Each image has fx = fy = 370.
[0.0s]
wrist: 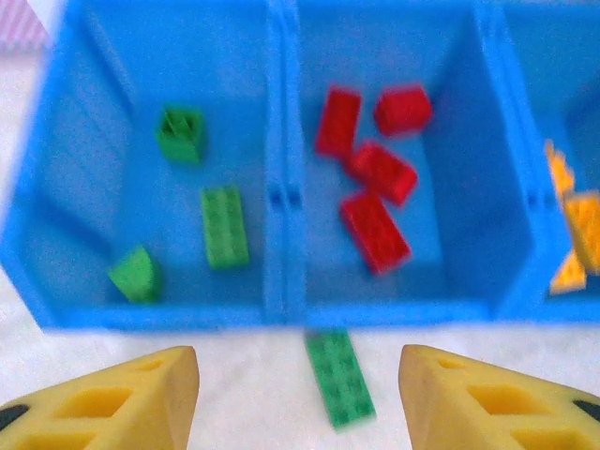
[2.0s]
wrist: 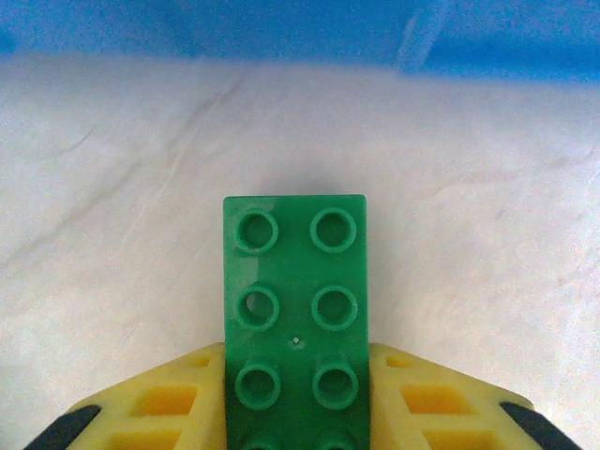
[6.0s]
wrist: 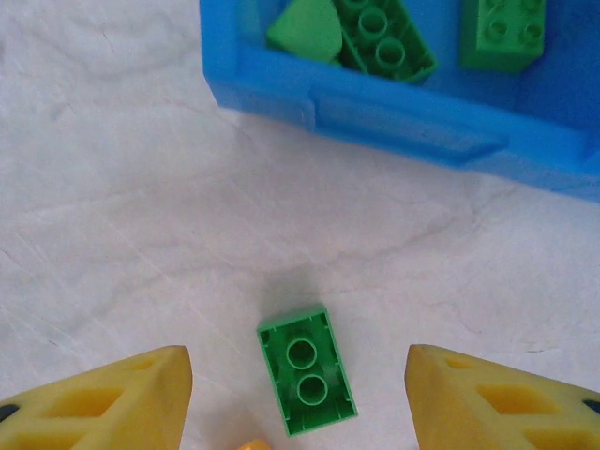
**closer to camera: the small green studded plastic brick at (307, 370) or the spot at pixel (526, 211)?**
The small green studded plastic brick at (307, 370).

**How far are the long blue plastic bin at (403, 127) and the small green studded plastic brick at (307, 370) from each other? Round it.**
About 11 centimetres.

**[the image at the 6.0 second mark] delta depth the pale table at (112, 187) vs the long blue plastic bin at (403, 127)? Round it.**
About 4 centimetres.

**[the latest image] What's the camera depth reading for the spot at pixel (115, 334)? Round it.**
About 18 centimetres.

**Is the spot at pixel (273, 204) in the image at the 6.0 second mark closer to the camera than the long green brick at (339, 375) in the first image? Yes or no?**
Yes.

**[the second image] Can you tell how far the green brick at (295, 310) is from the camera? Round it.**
About 8 centimetres.

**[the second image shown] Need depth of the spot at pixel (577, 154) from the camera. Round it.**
About 10 centimetres.

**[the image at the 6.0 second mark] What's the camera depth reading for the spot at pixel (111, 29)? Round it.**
About 19 centimetres.

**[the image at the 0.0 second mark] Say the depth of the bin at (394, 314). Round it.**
About 24 centimetres.

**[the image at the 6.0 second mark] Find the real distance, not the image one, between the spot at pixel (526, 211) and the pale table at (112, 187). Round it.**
About 21 centimetres.

